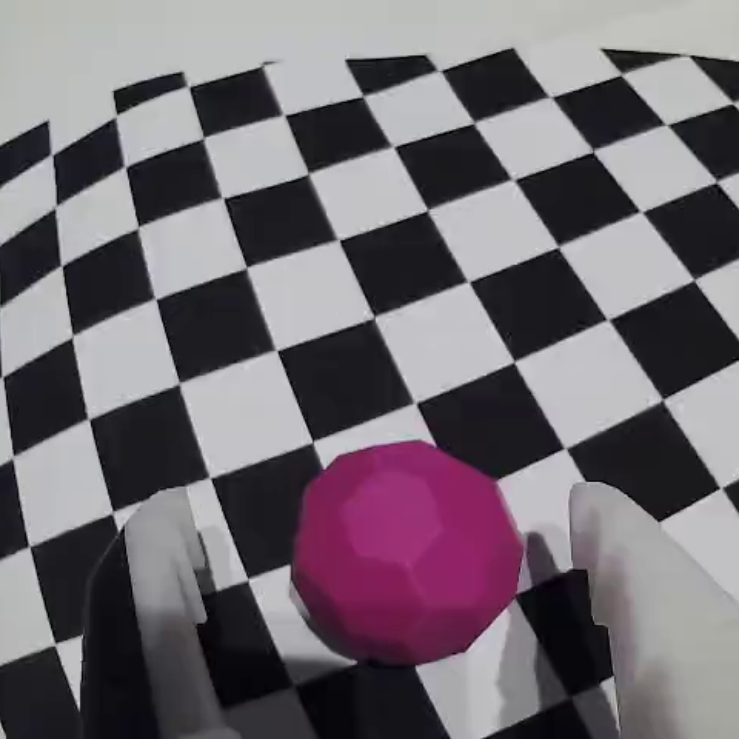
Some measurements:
Operator: The pink ball: how wide?
A: 26 cm B: 3 cm C: 13 cm D: 7 cm
Robot: B: 3 cm
Operator: Depth reading at the pink ball?
A: 16 cm B: 11 cm C: 23 cm D: 34 cm
Robot: B: 11 cm
